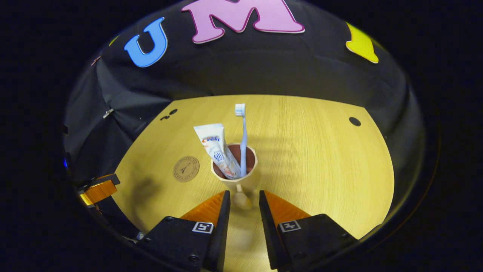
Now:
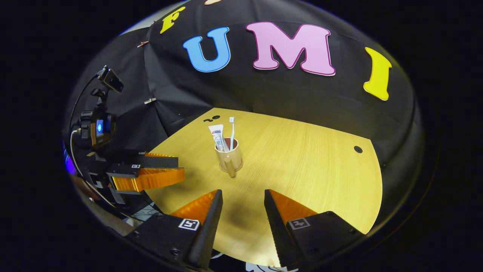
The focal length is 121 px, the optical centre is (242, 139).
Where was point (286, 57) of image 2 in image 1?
[232, 21]
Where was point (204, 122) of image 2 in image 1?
[161, 120]
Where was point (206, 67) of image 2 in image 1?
[147, 60]
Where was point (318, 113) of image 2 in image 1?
[293, 82]
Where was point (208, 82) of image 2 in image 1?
[157, 75]
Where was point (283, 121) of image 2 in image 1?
[249, 100]
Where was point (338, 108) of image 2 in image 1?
[319, 71]
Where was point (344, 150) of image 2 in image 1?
[338, 124]
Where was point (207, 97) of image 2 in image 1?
[163, 92]
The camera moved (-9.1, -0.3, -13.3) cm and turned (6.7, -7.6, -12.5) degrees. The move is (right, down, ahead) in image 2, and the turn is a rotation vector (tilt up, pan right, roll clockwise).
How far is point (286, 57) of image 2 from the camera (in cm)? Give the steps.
Match in image 1: (232, 21)
Lens distortion: too large to triangulate
Depth ≈ 35.1 cm
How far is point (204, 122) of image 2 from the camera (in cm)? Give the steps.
Match in image 1: (161, 120)
Lens distortion: too large to triangulate
Depth ≈ 75.0 cm
